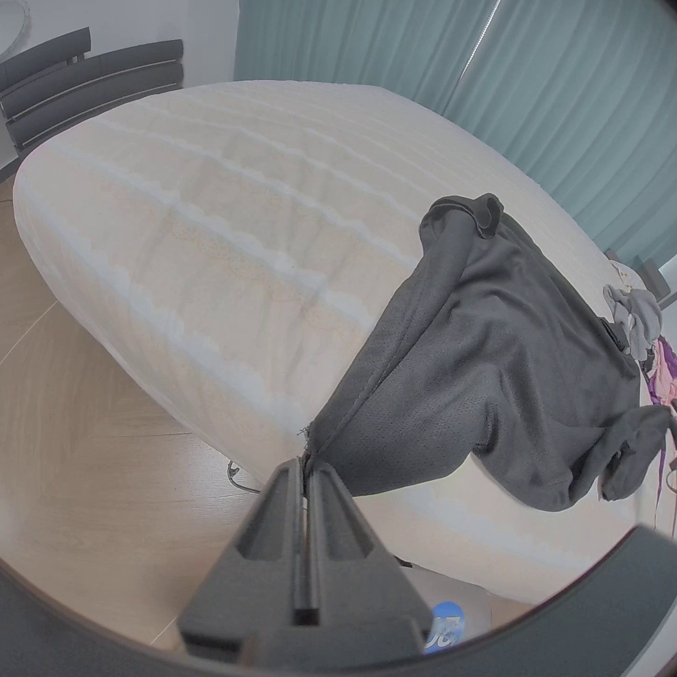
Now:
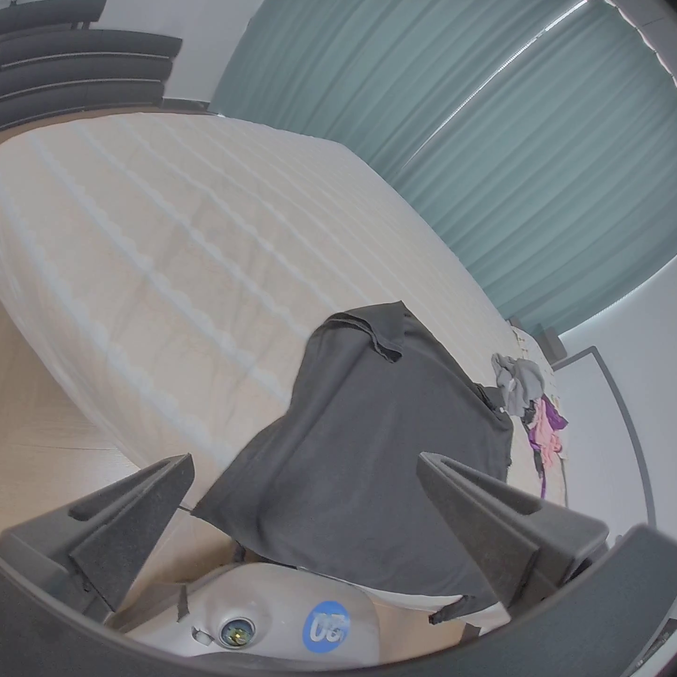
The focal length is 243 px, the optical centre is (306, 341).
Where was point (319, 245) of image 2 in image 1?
[383, 161]
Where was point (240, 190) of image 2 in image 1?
[276, 124]
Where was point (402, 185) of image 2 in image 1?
[456, 117]
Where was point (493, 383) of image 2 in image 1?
[611, 319]
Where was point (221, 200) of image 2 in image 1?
[255, 134]
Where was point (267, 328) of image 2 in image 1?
[336, 243]
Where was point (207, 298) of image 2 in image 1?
[252, 218]
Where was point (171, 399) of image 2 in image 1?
[208, 342]
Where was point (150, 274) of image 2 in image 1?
[177, 206]
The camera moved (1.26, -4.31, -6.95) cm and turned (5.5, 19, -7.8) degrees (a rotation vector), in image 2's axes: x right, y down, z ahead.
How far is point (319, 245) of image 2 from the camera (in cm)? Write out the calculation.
Same point in image 1: (383, 161)
Lens distortion: too large to triangulate
Depth ~ 38.4 cm
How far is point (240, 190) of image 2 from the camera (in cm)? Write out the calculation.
Same point in image 1: (276, 124)
Lens distortion: too large to triangulate
Depth ~ 34.2 cm
